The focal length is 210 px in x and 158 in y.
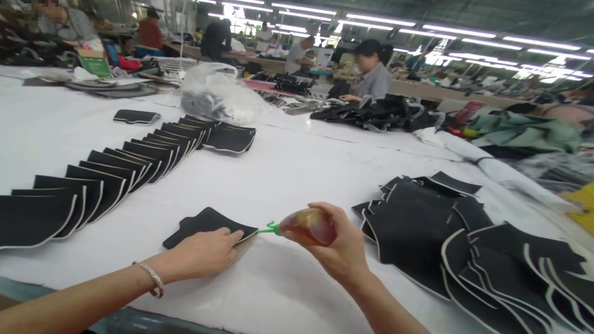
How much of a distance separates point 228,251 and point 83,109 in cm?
91.6

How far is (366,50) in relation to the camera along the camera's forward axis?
1.89 metres

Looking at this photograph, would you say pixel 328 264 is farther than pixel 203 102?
No

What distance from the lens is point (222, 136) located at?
681 mm

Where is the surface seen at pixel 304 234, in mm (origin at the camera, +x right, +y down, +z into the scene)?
(9, 111, 259)

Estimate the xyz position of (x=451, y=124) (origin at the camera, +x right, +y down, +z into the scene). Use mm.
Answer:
(907, -321, 1569)

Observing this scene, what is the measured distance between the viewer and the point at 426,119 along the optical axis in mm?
1423

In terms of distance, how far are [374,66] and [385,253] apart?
6.467ft

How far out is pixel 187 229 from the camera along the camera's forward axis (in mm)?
313

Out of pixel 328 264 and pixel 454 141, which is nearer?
pixel 328 264

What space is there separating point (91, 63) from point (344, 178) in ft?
5.05

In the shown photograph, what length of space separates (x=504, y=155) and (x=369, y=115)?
77.4cm

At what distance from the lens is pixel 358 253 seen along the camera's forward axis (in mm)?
266

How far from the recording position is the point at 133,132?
1.773 feet

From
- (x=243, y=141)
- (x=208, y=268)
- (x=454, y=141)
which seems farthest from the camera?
(x=454, y=141)

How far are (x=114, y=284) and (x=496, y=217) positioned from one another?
87.3 cm

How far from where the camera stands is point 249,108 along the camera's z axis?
2.851ft

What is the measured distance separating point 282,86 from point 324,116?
0.85 metres

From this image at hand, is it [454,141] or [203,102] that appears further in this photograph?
[454,141]

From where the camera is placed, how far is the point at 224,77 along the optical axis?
0.79 meters

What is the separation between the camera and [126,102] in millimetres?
835

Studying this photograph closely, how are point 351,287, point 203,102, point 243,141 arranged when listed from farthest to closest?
1. point 203,102
2. point 243,141
3. point 351,287

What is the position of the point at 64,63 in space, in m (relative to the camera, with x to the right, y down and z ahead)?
(-1.414, -0.844, 1.165)
